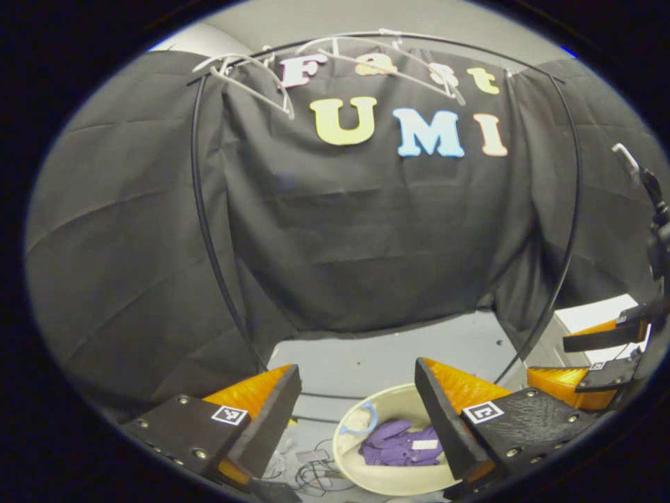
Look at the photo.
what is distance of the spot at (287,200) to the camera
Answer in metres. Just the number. 0.974
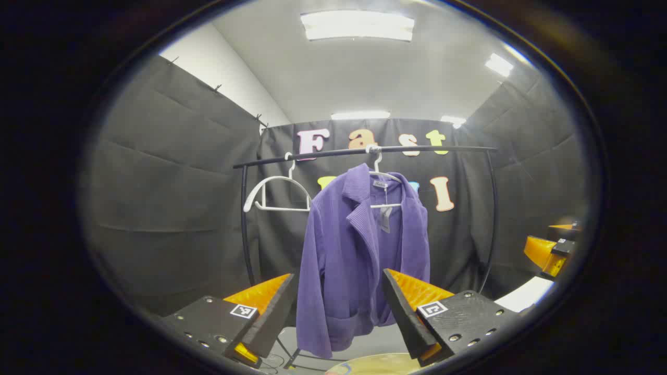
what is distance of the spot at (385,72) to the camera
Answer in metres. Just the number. 1.808
